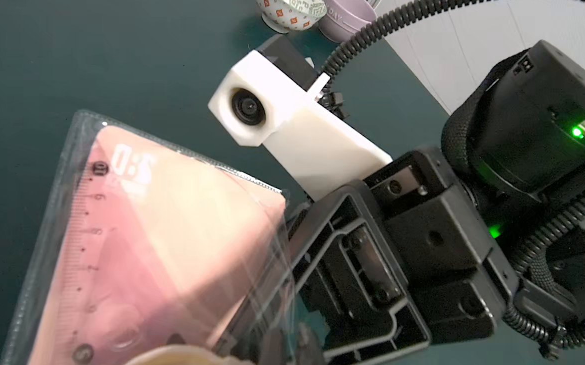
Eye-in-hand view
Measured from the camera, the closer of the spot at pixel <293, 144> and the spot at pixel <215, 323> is the spot at pixel <215, 323>.
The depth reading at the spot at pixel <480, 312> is 128mm.
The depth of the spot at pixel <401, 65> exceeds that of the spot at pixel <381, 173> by 540mm.
